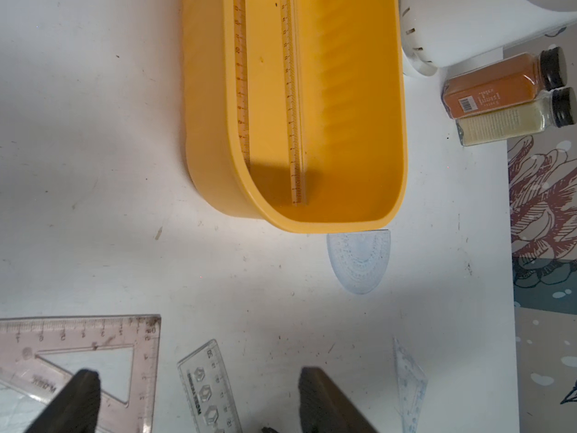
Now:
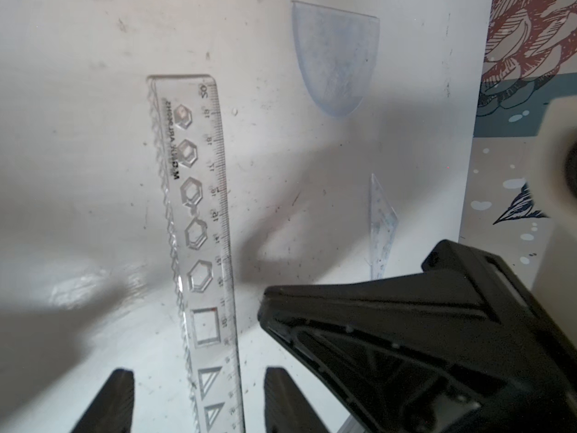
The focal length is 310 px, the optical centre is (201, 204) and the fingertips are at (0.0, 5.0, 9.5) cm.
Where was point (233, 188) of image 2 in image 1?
[290, 337]
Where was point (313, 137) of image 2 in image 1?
[343, 308]
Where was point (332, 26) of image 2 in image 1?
[354, 240]
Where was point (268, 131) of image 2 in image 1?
[312, 304]
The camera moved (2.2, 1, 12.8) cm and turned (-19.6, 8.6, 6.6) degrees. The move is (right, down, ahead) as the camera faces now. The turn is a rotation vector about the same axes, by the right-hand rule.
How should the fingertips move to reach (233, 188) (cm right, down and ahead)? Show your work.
Same point in image 1: (290, 337)
Lens distortion: small, but non-square pixels can throw off triangulation
Depth by eye ≈ 14.0 cm
Right of the camera = (x - centre x) * depth / focal length = (233 - 201) * 14.0 / 310 = 1.4 cm
Down from the camera = (y - centre y) * depth / focal length = (188 - 204) * 14.0 / 310 = -0.7 cm
From the fingertips = (right, down, depth) - fingertips = (1.4, -0.7, 14.0) - (0.0, 5.0, 9.5) = (1.4, -5.7, 4.5) cm
Is that point where the fingertips would close? no
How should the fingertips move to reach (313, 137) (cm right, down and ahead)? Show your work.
Same point in image 1: (343, 308)
Lens distortion: small, but non-square pixels can throw off triangulation
Depth by eye ≈ 18.0 cm
Right of the camera ≈ 6.5 cm
Down from the camera ≈ -3.7 cm
From the fingertips = (right, down, depth) - fingertips = (6.5, -3.7, 18.0) - (0.0, 5.0, 9.5) = (6.5, -8.7, 8.5) cm
Is that point where the fingertips would close? no
